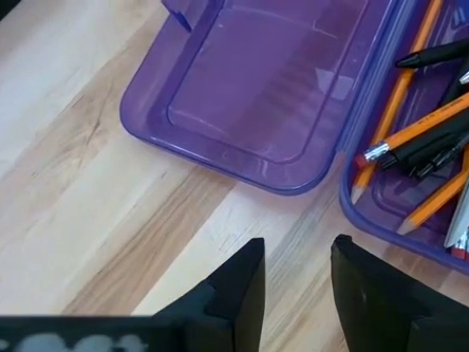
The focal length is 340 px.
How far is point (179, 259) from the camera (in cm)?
20.8
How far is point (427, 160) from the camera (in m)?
0.194
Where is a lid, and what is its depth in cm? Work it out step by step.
Location: (244, 89)
Edge pixels: (165, 23), (355, 100)
Apparent size = sqrt((355 - 165)**2 + (100 - 23)**2) = 205 px
Physical size ~ 13.9 cm
Depth = focal length * physical size / apparent size = 340 * 13.9 / 205 = 23.1 cm
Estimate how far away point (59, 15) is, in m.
0.254
